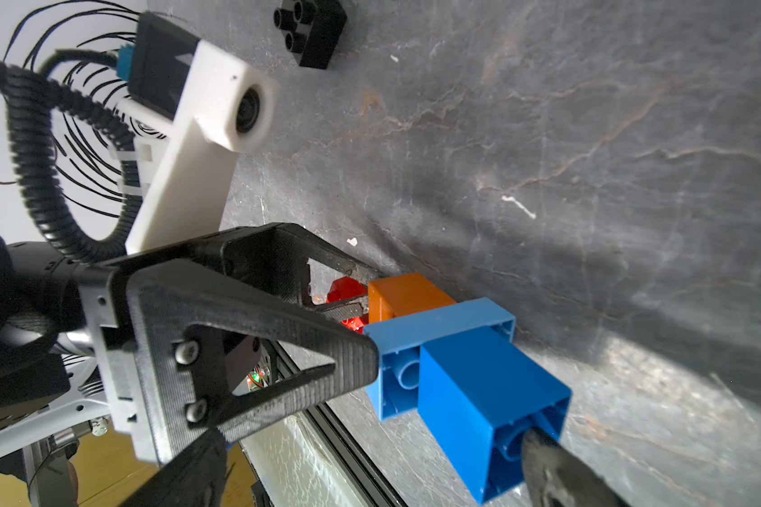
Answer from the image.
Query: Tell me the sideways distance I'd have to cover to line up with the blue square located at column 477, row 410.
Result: Close to 1.1in to the right.
